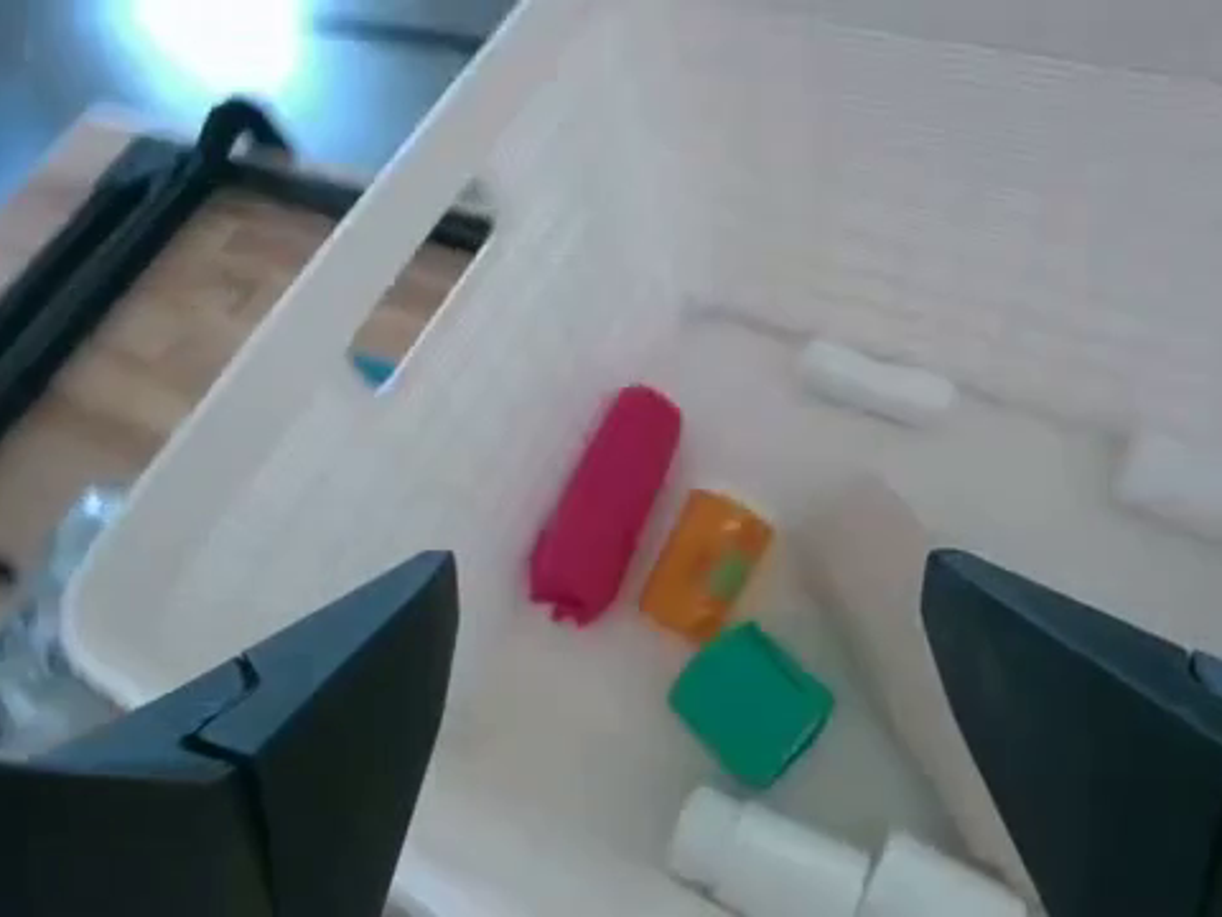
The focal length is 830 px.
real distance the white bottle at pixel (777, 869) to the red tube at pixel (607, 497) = 0.169 meters
